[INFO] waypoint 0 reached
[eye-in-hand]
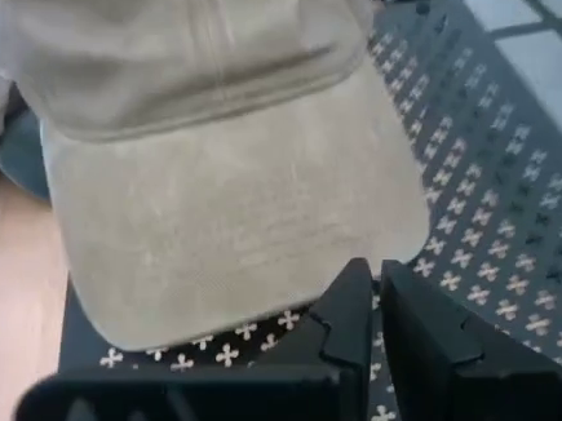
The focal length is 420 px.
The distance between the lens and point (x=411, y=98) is 213 mm.
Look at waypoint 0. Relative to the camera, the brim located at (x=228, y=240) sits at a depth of 163 mm.
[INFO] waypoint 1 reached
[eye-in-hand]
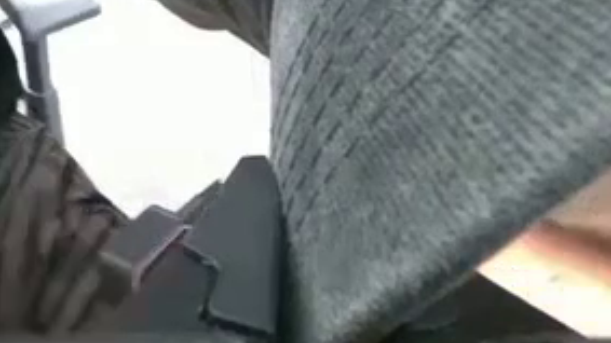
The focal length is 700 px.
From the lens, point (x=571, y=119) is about 66 mm away.
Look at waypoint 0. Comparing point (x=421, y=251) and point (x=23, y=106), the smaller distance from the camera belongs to point (x=421, y=251).
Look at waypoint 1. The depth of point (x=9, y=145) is 681 mm.
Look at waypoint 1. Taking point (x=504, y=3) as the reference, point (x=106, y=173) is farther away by 1576 mm.
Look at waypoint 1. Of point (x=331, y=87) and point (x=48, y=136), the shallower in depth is point (x=331, y=87).
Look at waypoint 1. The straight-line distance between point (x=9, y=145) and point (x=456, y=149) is 687 mm.
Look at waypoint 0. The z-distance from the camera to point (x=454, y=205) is 175 mm.
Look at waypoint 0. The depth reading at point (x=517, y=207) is 168 mm.
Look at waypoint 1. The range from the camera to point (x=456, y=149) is 72 mm.
